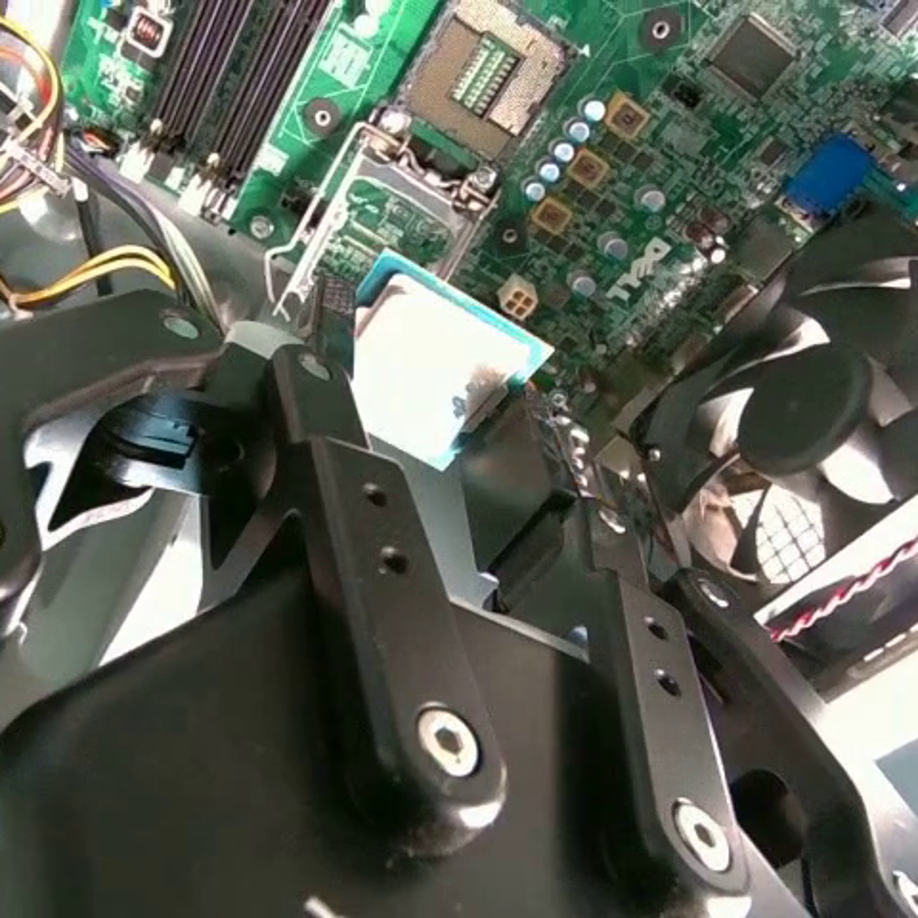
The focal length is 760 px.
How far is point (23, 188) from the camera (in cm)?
22.9
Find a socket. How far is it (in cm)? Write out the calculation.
Location: (492, 71)
Edges: (431, 40), (539, 108)
Size in the image = sqrt((539 - 431)^2 + (108 - 40)^2) = 128 px
Actual size ≈ 4.0 cm
Depth = focal length * actual size / size in the image = 760 * 4.0 / 128 = 23.8 cm
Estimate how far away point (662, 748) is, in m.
0.078
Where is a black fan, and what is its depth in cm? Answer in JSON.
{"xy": [832, 423], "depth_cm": 17.4}
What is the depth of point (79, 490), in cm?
10.1
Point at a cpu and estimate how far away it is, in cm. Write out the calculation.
Location: (435, 370)
Edges: (381, 441), (469, 297)
Size in the image = sqrt((469 - 381)^2 + (441 - 297)^2) = 169 px
Actual size ≈ 3.5 cm
Depth = focal length * actual size / size in the image = 760 * 3.5 / 169 = 15.7 cm
